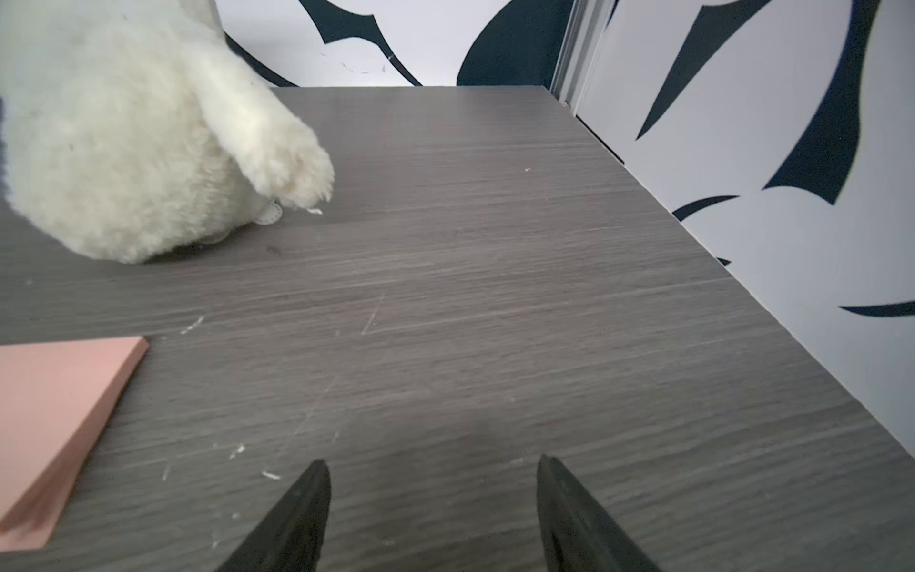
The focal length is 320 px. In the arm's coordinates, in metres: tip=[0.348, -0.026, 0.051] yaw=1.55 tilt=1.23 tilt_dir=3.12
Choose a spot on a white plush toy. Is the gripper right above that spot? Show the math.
White plush toy: pixel (123, 148)
Going straight down, the gripper lands at: (439, 508)
Offset right in the image ≈ -0.134 m
Offset up in the image ≈ 0.099 m
Image right, in the arm's axes = (cos(yaw), sin(yaw)) = (cos(1.55), sin(1.55)) = (0.021, 1.000)
Image up, in the arm's axes = (-sin(yaw), cos(yaw)) = (-1.000, 0.021)
Move = offset right * image right + offset up * image up = -0.134 * (0.021, 1.000) + 0.099 * (-1.000, 0.021) = (-0.102, -0.132) m
New position = tip + move = (0.348, -0.026) + (-0.102, -0.132) = (0.246, -0.158) m
Distance to move = sqrt((-0.102)^2 + (-0.132)^2) = 0.167 m
Lined up (within 0.02 m)? 0.167 >= 0.02, so no
